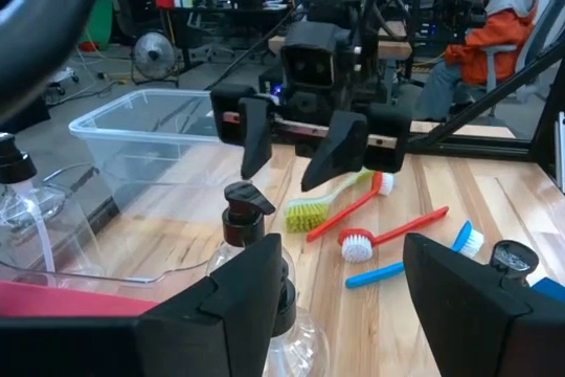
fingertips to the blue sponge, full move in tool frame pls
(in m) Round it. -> Right by 0.25 m; down by 0.17 m; forward by 0.21 m
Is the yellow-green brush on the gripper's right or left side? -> Left
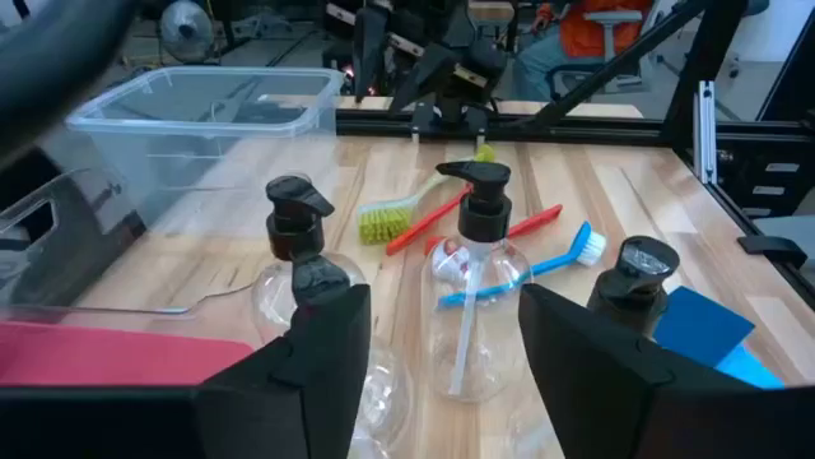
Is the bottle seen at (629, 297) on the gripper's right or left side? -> Right
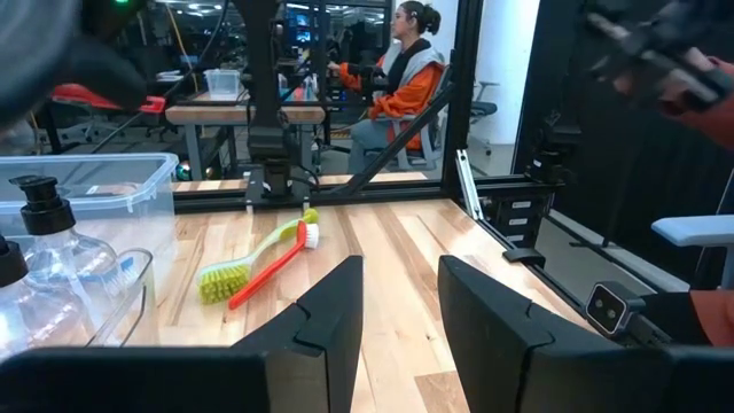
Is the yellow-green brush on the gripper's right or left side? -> Left
